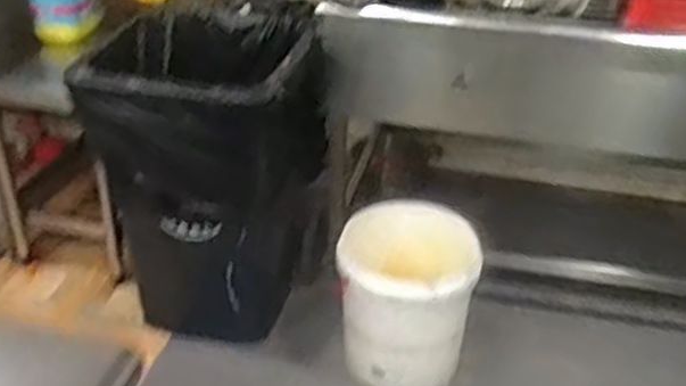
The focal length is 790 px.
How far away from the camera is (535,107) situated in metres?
2.48

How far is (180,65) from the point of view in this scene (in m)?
1.85

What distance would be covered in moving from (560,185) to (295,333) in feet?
3.56

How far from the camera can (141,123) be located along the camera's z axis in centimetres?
156.9

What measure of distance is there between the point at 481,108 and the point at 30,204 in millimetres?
1401

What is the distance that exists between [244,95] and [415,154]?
1.05 metres

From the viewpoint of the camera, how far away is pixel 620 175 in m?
2.50

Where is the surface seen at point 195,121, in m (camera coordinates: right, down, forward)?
(-0.293, -0.142, 1.575)

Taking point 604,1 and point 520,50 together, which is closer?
point 604,1

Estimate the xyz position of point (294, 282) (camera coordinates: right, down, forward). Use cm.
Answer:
(-12.5, 23.0, 203.5)

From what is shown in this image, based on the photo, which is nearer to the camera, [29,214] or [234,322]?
[234,322]

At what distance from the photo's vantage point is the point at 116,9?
2038 mm

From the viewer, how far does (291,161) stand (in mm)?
1793

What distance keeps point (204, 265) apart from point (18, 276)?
0.71 m

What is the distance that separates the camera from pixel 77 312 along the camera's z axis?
6.746ft

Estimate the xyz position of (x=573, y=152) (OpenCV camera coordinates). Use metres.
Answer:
(0.728, -0.129, 2.504)

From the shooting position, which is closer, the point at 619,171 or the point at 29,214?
the point at 29,214

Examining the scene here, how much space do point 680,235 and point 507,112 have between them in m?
0.67

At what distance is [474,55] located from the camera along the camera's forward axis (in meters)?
2.46

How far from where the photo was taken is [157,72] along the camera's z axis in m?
1.84

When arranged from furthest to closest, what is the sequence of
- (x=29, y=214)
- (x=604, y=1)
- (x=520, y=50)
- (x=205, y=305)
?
(x=520, y=50) → (x=29, y=214) → (x=205, y=305) → (x=604, y=1)

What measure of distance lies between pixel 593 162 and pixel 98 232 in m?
1.52

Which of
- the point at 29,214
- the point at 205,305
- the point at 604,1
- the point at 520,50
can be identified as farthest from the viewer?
the point at 520,50
